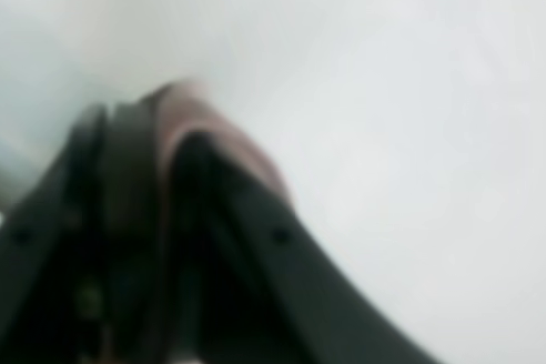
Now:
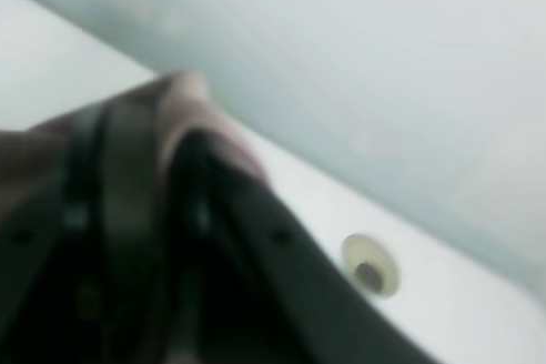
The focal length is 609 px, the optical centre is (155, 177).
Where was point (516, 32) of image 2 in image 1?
[372, 277]
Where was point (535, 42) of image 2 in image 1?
[388, 287]
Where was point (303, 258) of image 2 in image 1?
on the gripper
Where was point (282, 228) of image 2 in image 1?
on the gripper
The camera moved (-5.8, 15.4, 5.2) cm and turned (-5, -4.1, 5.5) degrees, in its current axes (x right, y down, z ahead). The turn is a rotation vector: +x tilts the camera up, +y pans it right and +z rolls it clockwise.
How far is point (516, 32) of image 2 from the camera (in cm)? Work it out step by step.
Match in image 1: (372, 277)
Lens distortion: small
With the camera's turn undone = (372, 277) rotated by (5, 4.1, -5.5) degrees = (427, 202)
Shift in y = 202 - 32 = 170 px
Pixels from centre = 202 - 177 = 25 px
Depth = (focal length * move down - pixels from centre * move ahead) / shift = (609 * 15.4 - 25 * 5.2) / 170 = (9378.6 - 130) / 170 = 9248.6 / 170 = 54.4 cm
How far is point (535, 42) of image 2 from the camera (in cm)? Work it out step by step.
Match in image 1: (388, 287)
Lens distortion: small
With the camera's turn undone = (388, 287) rotated by (5, 4.1, -5.5) degrees = (444, 210)
Shift in y = 210 - 42 = 168 px
Pixels from centre = 210 - 177 = 33 px
Depth = (focal length * move down - pixels from centre * move ahead) / shift = (609 * 15.4 - 33 * 5.2) / 168 = (9378.6 - 171.6) / 168 = 9207 / 168 = 54.8 cm
